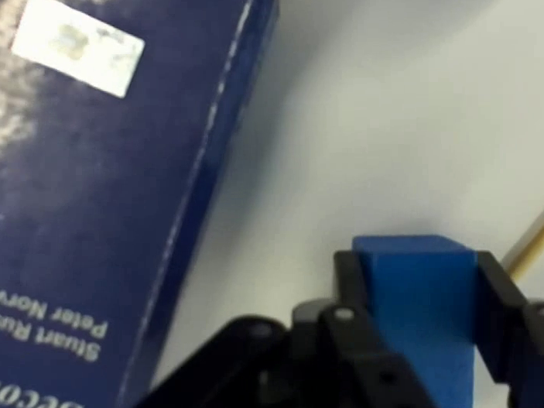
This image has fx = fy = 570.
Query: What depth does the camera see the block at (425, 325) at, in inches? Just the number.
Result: 6.1
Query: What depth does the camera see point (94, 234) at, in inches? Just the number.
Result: 5.5
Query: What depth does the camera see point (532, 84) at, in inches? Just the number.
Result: 7.3
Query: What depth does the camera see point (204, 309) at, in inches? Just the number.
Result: 7.5
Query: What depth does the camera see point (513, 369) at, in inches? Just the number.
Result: 5.0
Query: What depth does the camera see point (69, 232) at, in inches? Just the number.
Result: 5.5
